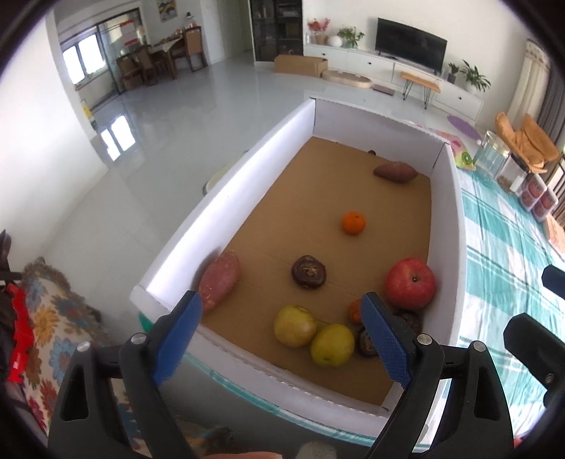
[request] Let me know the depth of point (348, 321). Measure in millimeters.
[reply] 245 mm
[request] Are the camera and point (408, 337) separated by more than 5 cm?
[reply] Yes
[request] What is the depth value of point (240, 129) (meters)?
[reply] 1.482 m
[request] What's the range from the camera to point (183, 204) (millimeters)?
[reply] 1077 mm
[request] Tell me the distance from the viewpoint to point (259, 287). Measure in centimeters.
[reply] 27.4 cm
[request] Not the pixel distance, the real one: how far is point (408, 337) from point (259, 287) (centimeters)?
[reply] 22.2 cm
